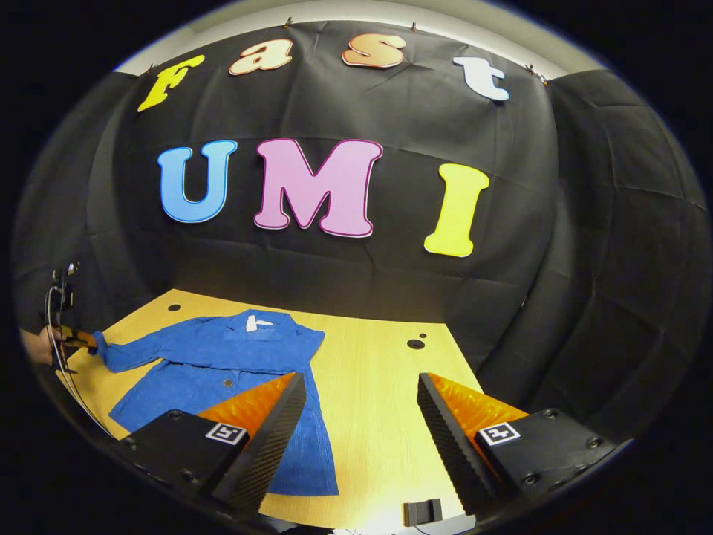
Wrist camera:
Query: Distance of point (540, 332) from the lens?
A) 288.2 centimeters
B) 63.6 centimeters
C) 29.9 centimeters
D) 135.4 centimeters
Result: B
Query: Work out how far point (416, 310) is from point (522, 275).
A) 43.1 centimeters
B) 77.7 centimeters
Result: A
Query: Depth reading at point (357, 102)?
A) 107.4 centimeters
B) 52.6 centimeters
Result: B
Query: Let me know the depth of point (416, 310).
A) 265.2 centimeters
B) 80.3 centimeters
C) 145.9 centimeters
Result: B
